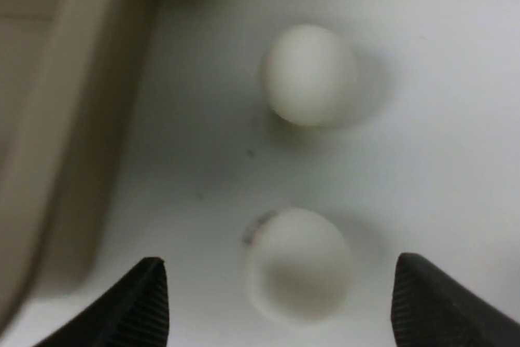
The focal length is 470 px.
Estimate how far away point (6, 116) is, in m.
0.227
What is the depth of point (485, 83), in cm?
21.5
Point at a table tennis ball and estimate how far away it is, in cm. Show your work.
Position in the image: (309, 65)
Opposite edges: (306, 25), (311, 126)
Size in pixels = √((311 - 306)² + (126 - 25)²) = 101 px
Physical size ≈ 4.1 cm
Distance from the camera = focal length · physical size / size in pixels = 470 · 4.1 / 101 = 19.1 cm
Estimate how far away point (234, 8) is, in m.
0.245
